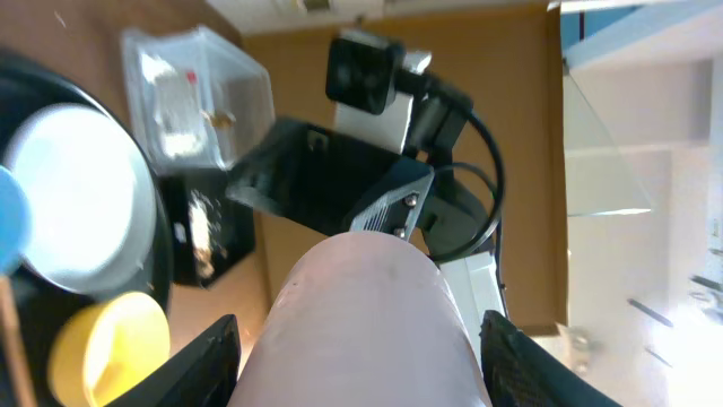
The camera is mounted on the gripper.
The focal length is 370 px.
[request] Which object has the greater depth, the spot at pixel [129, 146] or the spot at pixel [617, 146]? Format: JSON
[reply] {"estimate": "spot at pixel [617, 146]"}
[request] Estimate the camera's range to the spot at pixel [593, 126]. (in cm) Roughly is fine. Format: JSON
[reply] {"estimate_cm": 229}
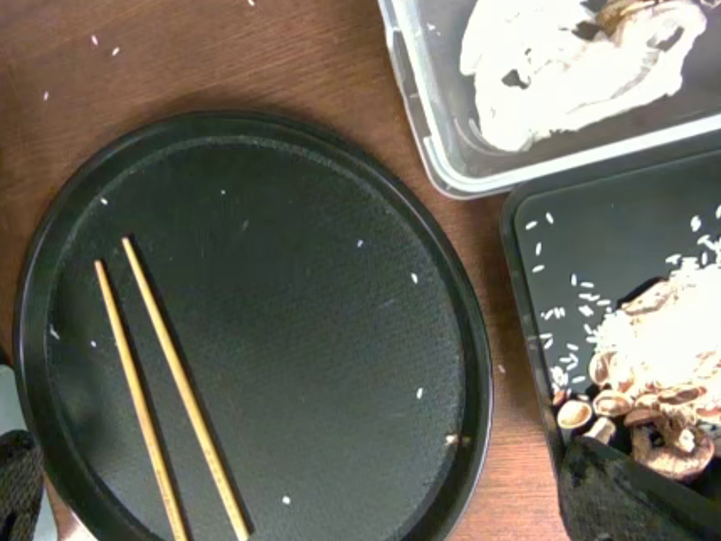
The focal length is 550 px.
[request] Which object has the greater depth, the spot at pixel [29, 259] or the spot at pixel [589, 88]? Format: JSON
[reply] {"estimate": "spot at pixel [29, 259]"}
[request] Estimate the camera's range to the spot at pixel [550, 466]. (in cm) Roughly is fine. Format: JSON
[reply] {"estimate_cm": 35}
